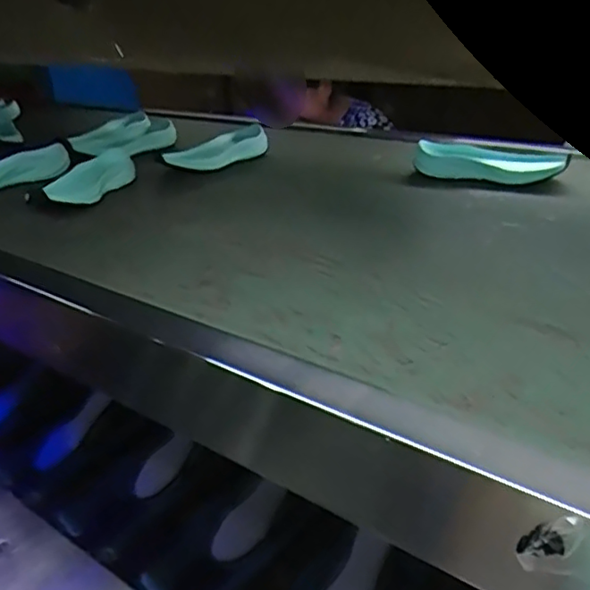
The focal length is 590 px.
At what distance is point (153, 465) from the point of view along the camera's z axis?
96.5 centimetres

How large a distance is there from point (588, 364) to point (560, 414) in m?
0.067

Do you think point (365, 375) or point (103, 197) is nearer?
point (365, 375)

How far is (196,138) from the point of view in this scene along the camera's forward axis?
1122 mm

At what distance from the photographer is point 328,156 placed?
0.992m

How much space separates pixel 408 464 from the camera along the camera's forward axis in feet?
2.553

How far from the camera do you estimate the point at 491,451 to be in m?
0.352

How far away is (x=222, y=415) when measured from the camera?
80.9 cm

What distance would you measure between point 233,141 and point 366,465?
579 millimetres

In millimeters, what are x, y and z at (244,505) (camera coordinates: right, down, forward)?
(-75, 312, 870)

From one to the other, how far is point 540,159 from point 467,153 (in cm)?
10.0

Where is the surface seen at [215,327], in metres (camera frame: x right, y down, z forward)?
(-0.066, 0.027, 0.490)

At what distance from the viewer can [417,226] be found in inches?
27.68

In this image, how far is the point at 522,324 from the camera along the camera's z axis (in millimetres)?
482

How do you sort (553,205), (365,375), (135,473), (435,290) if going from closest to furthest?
(365,375), (435,290), (553,205), (135,473)

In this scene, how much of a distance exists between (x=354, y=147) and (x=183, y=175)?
1.011ft

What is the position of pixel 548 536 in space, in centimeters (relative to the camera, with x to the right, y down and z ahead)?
(13.8, 13.1, 31.9)

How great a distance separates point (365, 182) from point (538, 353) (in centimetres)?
49.8

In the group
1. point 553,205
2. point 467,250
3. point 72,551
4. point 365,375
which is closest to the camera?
point 365,375

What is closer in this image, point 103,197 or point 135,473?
point 103,197

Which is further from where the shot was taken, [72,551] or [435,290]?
[72,551]

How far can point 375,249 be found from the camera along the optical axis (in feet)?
2.144

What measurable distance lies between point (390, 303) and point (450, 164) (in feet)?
1.343
